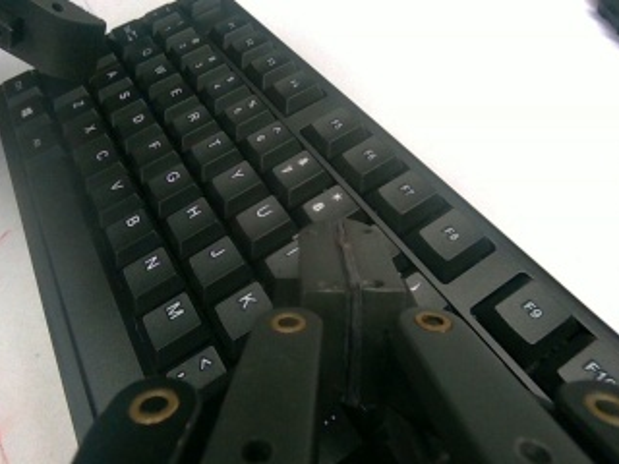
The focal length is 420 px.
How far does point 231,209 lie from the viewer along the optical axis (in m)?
0.137

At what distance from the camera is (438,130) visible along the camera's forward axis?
0.173 m

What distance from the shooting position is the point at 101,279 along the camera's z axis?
12.9cm

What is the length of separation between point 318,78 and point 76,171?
0.102 metres

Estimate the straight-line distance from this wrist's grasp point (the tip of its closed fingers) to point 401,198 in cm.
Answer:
3.2

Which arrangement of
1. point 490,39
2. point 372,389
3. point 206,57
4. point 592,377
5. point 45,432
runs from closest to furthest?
point 372,389, point 592,377, point 45,432, point 206,57, point 490,39

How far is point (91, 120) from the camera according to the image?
170 mm

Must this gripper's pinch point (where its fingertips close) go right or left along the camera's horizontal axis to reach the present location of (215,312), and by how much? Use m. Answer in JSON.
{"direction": "left", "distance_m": 0.032}

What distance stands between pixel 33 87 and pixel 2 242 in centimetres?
7.5

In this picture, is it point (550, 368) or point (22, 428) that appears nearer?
point (550, 368)

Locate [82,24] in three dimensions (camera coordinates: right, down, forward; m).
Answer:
(-0.061, -0.056, 0.110)

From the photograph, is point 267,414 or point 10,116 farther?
point 10,116

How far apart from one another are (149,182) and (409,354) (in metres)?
0.115

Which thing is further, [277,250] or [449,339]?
[277,250]

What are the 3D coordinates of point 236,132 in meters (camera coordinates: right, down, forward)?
(-0.027, -0.037, 0.156)

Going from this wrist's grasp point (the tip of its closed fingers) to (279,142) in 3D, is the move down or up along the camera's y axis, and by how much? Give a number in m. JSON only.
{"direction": "up", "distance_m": 0.038}

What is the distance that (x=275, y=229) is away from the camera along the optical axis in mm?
129

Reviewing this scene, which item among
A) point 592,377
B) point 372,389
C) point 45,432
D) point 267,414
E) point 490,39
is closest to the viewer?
point 267,414

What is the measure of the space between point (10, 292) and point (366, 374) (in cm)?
14.2

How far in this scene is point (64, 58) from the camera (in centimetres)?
11.3

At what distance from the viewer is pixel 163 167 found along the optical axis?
0.150 m

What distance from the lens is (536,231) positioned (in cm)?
14.4

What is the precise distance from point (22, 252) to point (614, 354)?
0.194 metres

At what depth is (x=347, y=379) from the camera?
7.7 centimetres

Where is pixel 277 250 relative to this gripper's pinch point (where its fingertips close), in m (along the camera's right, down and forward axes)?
(-0.015, -0.001, 0.013)

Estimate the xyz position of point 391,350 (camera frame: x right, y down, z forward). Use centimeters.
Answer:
(1.4, 2.1, 7.3)

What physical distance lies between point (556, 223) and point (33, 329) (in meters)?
0.183
